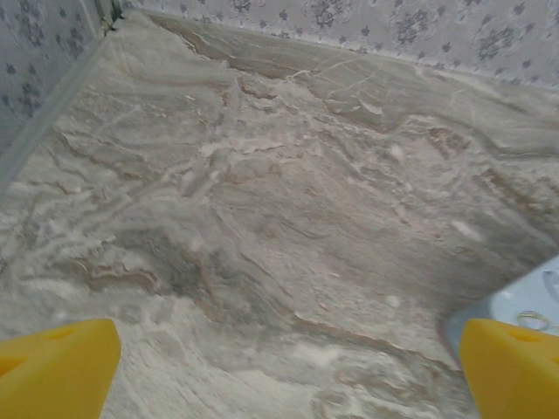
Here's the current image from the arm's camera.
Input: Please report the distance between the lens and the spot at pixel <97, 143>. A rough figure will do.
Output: The z-distance from the camera to the spot at pixel <97, 143> is 0.34m.
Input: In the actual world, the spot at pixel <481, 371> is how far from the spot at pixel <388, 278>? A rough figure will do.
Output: Measured in 3D, the distance from the spot at pixel <481, 371> to the spot at pixel <388, 278> is 0.22m.
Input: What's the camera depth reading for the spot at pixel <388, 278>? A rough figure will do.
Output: In camera coordinates, the spot at pixel <388, 278> has a depth of 0.30m.
